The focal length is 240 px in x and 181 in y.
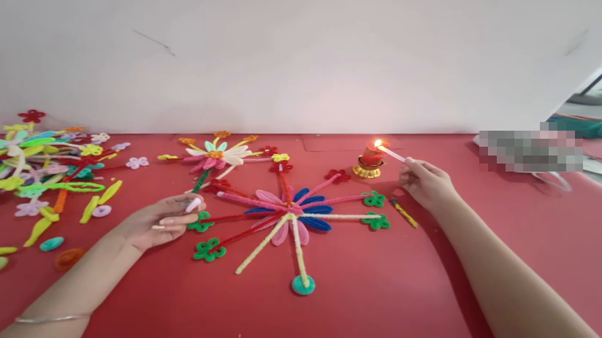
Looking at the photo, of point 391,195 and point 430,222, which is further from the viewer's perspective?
point 391,195

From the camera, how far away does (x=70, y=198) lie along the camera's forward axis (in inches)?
15.02

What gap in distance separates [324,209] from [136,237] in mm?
271

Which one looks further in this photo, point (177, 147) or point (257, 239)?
point (177, 147)

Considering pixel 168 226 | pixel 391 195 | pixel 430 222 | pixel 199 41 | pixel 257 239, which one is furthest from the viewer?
pixel 199 41

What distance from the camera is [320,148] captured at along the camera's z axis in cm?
56.3

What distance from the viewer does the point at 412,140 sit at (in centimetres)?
61.9

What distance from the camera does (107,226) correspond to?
1.158 feet

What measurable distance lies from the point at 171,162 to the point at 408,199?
1.535 ft

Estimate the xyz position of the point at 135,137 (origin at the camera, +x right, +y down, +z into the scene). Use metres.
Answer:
(-0.432, -0.109, 0.572)

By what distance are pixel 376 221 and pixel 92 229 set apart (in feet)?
1.466

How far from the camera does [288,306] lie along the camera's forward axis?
0.277m

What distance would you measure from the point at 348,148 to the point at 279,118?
191 millimetres

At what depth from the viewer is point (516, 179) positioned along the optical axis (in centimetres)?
50.5

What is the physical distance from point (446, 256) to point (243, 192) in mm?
322

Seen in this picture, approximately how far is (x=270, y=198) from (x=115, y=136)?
0.504 metres

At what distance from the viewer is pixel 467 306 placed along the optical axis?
0.988 ft

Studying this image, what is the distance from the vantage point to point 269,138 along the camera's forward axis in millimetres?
576

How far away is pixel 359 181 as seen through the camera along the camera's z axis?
474 mm

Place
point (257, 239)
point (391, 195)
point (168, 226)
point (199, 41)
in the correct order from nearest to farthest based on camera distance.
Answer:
point (168, 226), point (257, 239), point (391, 195), point (199, 41)

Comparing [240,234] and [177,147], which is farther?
[177,147]

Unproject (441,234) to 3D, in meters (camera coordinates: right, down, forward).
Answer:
(0.205, 0.129, 0.382)

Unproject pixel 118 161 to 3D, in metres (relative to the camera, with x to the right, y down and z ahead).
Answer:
(-0.401, -0.021, 0.479)
